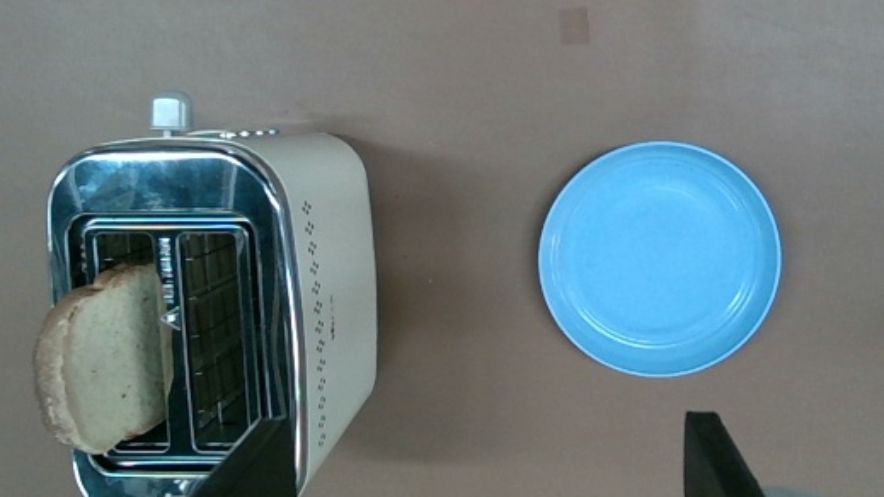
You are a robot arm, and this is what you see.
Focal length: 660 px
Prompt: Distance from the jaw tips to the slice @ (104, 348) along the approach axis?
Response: Roughly 0.213 m.

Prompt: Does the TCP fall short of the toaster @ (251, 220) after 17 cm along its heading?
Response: yes

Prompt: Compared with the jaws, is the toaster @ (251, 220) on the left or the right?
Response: Left!

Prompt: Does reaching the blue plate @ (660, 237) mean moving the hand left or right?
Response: Should be right.

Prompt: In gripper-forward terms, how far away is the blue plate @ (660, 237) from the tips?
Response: About 0.390 m along the axis.

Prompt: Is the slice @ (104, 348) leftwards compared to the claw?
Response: yes

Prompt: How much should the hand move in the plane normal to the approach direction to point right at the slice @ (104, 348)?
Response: Go 0.241 m left and 0.054 m down.

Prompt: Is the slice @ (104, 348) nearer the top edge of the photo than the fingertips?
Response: Yes.

